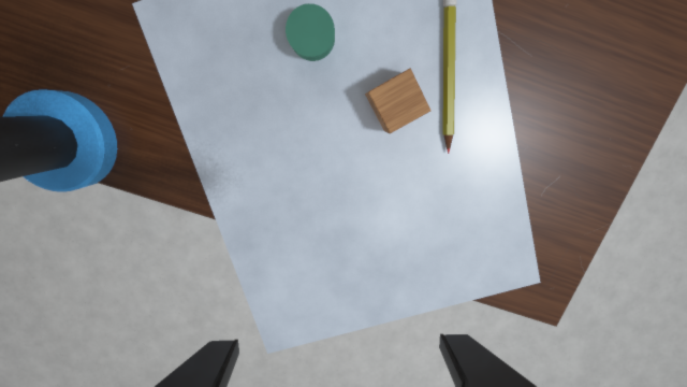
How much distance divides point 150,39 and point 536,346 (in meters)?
1.689

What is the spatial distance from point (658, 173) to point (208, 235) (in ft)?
5.529

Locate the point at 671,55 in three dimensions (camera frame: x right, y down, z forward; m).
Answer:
(0.298, -0.125, 0.322)

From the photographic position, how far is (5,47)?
0.313 meters

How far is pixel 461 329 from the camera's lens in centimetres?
144.1

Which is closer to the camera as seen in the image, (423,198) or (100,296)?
(423,198)

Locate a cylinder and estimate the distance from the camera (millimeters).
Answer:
(310, 31), 286 millimeters

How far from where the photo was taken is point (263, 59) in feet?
1.038

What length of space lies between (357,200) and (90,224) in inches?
53.83

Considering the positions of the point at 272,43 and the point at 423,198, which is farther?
the point at 423,198

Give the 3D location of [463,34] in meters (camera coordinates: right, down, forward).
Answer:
(0.106, -0.140, 0.314)

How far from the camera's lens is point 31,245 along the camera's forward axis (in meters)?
1.335

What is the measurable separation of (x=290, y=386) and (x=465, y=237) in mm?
1414

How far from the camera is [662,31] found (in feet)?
1.040

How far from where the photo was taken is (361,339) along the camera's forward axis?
1445mm

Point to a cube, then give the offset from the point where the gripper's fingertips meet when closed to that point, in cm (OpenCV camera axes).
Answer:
(398,101), offset (4.6, -12.2, 17.7)

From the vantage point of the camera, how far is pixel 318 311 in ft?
1.227

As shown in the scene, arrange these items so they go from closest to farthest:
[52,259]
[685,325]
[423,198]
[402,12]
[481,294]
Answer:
[402,12], [423,198], [481,294], [52,259], [685,325]

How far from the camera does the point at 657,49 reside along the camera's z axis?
1.051ft

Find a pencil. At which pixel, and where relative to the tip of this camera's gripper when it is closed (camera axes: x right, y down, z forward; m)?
[449, 70], offset (0.094, -0.155, 0.199)
